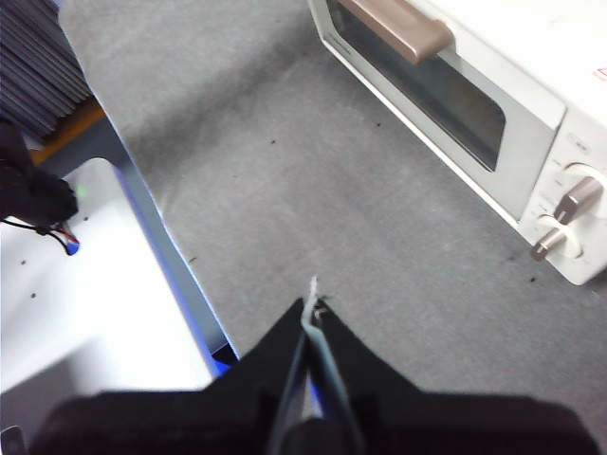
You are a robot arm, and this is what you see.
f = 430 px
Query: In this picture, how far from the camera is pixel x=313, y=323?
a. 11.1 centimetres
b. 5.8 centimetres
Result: a
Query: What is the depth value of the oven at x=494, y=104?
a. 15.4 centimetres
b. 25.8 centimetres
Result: b
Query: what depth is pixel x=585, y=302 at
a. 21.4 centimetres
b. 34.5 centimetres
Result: b
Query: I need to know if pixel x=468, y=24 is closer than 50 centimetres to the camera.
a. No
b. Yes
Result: b
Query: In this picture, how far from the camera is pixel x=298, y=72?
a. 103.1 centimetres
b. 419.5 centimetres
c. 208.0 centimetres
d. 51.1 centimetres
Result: d
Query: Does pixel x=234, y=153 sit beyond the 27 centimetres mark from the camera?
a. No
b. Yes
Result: b
